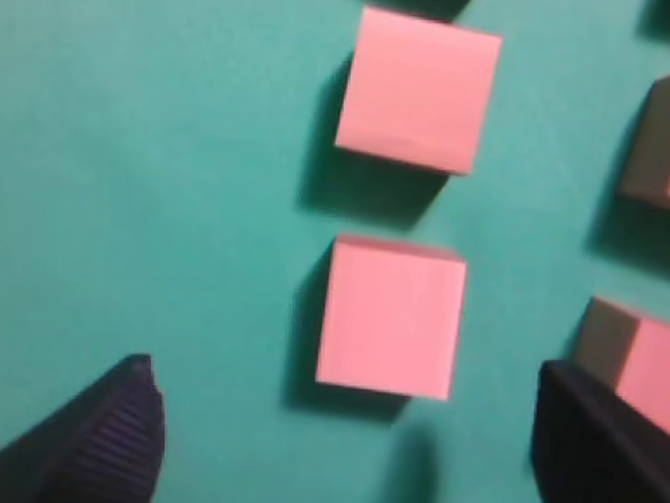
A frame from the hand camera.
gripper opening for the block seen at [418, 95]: 31 millimetres.
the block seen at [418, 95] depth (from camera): 147 millimetres.
